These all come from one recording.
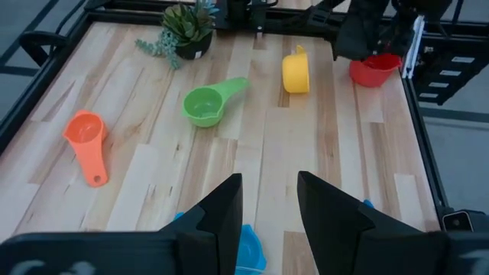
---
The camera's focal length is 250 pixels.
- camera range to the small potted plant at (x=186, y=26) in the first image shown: 458 mm.
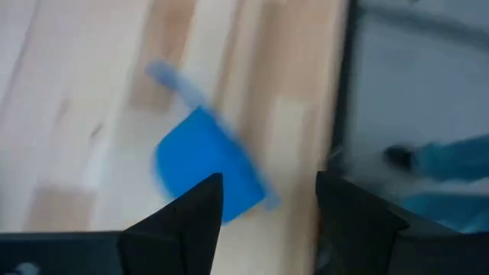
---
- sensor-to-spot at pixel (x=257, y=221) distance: 215 mm.
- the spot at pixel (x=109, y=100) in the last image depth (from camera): 216 mm.
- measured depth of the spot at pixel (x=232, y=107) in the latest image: 227 mm.
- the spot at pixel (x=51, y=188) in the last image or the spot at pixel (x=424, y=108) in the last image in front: The spot at pixel (x=51, y=188) in the last image.
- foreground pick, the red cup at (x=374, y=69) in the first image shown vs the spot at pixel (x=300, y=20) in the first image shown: The red cup at (x=374, y=69) in the first image shown.
